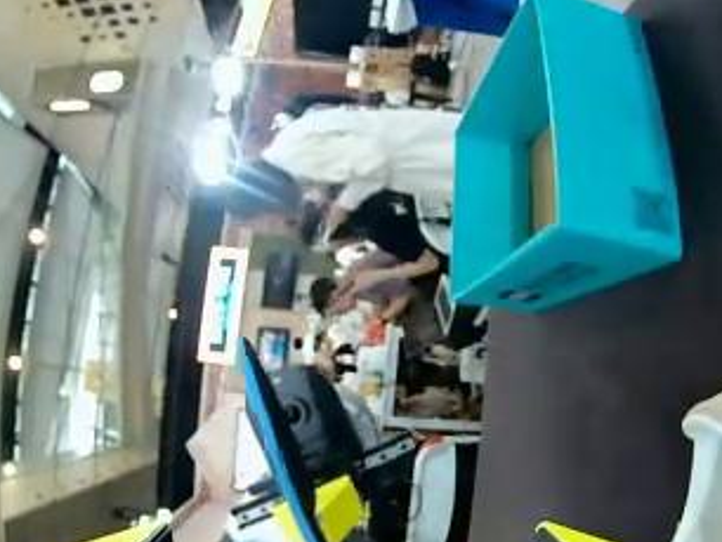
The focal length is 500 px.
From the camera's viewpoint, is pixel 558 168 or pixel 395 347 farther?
pixel 395 347

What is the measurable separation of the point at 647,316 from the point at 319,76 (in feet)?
20.769

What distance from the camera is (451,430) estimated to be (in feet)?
8.461

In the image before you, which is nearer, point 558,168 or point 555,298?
point 558,168

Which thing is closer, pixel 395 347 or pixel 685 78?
pixel 685 78

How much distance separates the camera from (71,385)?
582.1 centimetres

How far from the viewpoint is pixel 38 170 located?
5.396 m

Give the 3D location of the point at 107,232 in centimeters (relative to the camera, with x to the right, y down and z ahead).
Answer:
(-352.9, -65.3, 633.9)

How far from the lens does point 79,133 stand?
585.9 centimetres

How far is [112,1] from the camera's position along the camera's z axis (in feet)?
17.562

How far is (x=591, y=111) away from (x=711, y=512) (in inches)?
14.06

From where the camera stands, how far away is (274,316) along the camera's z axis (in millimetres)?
6881

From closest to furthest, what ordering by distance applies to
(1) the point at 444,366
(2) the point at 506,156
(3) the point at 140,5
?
1. (2) the point at 506,156
2. (1) the point at 444,366
3. (3) the point at 140,5

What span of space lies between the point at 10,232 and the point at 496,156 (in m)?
6.066

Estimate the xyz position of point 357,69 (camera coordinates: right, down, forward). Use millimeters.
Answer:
(-34, -2306, 5334)

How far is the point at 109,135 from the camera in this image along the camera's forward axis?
6089 mm

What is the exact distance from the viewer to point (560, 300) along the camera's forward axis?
637 millimetres

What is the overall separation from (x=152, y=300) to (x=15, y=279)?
2.268 metres

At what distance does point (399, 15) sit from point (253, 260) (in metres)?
4.616

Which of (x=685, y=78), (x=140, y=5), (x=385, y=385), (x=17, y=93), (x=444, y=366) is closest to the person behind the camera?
(x=685, y=78)

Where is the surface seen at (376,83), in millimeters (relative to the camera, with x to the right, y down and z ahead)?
(171, -2092, 5247)

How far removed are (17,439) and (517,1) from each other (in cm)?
666.3

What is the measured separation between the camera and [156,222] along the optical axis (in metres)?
6.740
